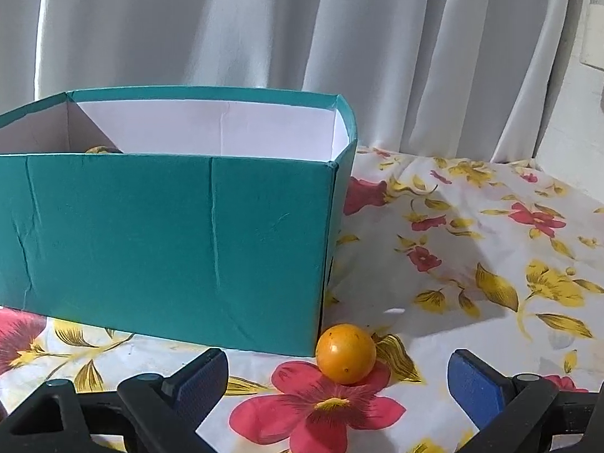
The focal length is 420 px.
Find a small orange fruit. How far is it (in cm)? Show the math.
Pixel: (347, 348)
Edges: (345, 323), (345, 384)
Apparent size = 384 - 323 = 61 px
Physical size ≈ 3.0 cm
Depth = focal length · physical size / apparent size = 420 · 3.0 / 61 = 20.7 cm
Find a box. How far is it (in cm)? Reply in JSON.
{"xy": [202, 233], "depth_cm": 18.1}
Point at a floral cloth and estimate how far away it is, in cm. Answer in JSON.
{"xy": [498, 261], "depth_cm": 33.2}
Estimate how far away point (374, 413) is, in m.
0.190
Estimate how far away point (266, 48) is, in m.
0.441
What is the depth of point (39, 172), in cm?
16.2
